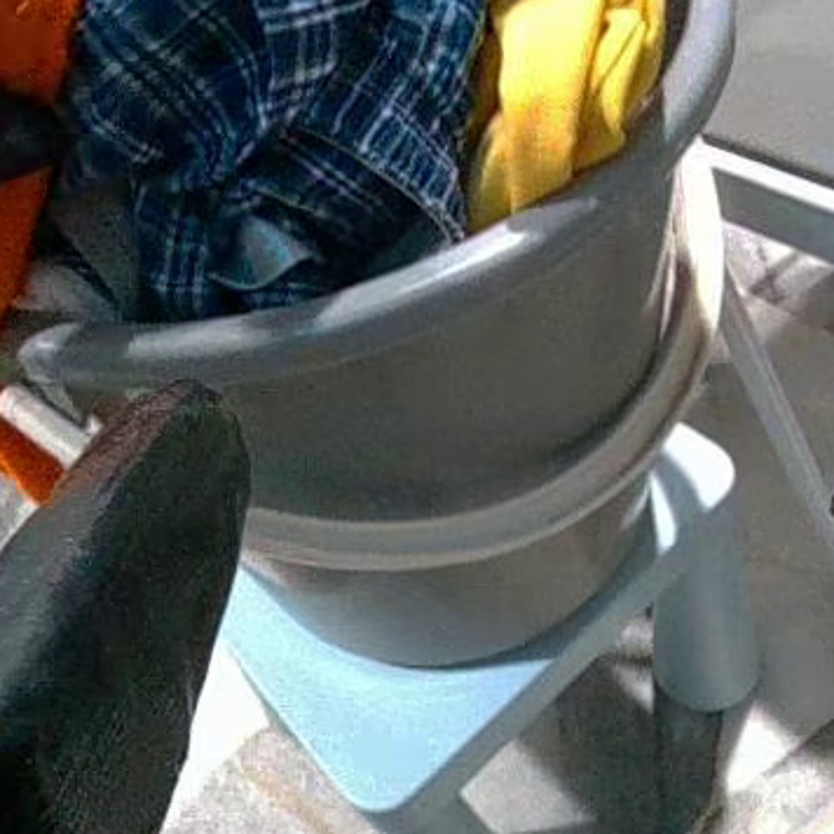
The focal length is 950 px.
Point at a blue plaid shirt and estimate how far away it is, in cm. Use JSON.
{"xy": [270, 59], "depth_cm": 24.9}
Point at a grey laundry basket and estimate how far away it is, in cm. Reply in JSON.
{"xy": [427, 390], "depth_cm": 29.2}
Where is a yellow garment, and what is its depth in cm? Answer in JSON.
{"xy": [572, 50], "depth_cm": 25.8}
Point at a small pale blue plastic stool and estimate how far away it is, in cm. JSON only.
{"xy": [401, 739], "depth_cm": 52.5}
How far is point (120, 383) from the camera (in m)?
0.268
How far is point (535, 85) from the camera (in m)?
0.257
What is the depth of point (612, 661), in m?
0.845
